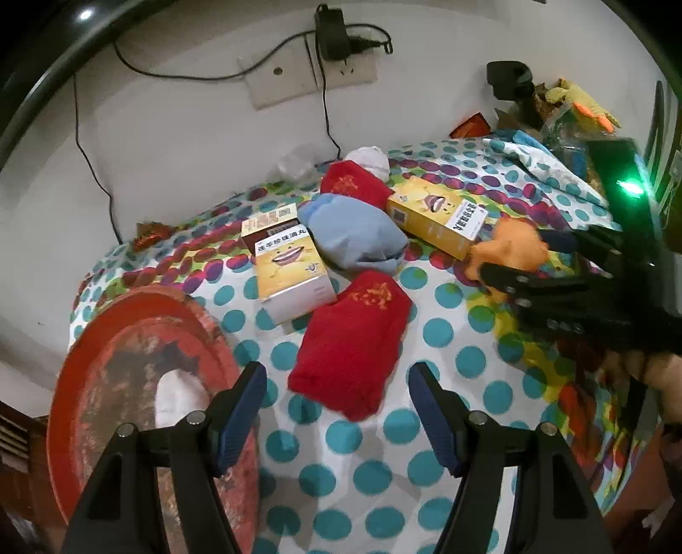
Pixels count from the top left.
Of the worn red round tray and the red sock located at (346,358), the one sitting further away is the worn red round tray.
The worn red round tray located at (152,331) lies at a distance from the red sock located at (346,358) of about 22 cm.
